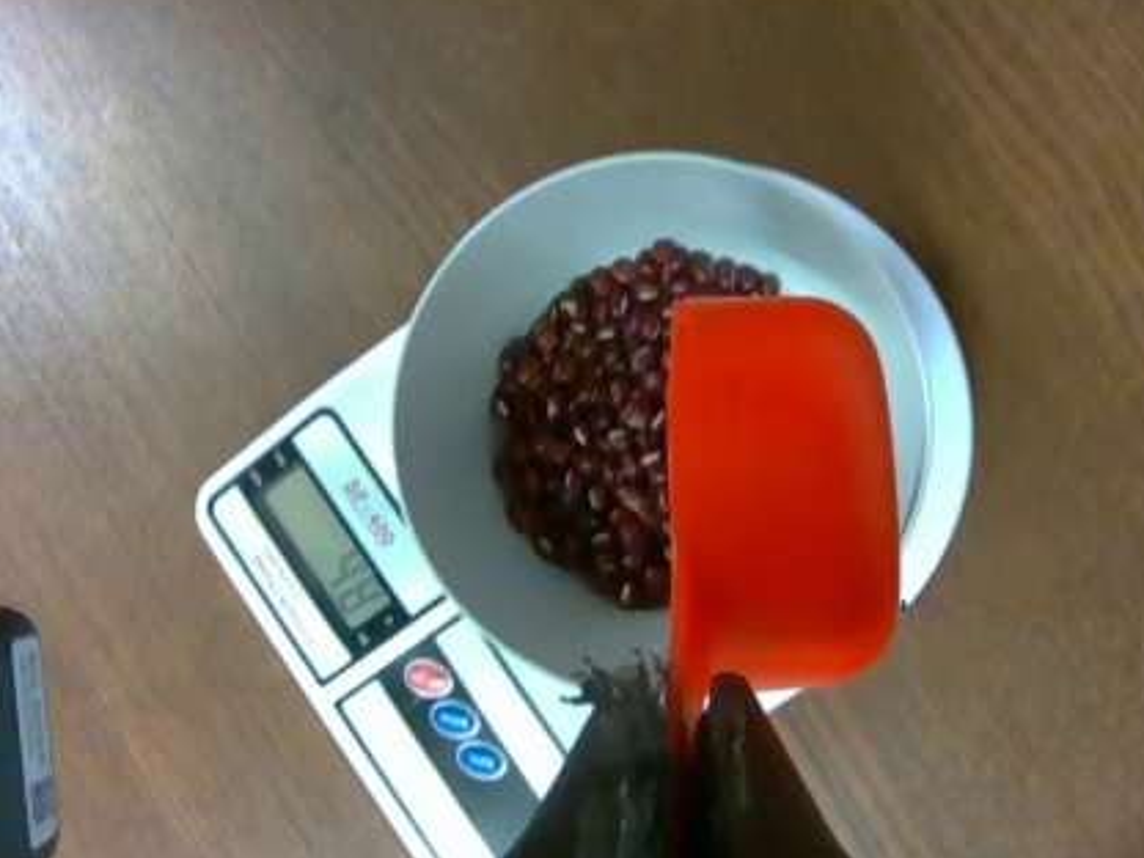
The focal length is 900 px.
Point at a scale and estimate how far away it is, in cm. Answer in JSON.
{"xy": [455, 721], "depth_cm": 26.6}
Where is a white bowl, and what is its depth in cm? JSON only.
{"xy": [735, 210], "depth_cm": 21.6}
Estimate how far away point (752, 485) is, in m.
0.11
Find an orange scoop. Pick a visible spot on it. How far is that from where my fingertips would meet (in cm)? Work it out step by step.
Where the fingertips would meet: at (691, 716), depth ≈ 9.5 cm
Orange scoop: at (785, 457), depth ≈ 10.8 cm
Ahead = object depth - fingertip depth = 10.8 - 9.5 = 1.3 cm
Right of the fingertips ≈ 1.1 cm
Down from the fingertips ≈ -2.7 cm
Straight-line distance = √(ahead² + right² + down²) = √(1.3² + 1.1² + (-2.7)²) = 3.2 cm
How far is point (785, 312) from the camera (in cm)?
11.9
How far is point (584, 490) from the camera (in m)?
0.23
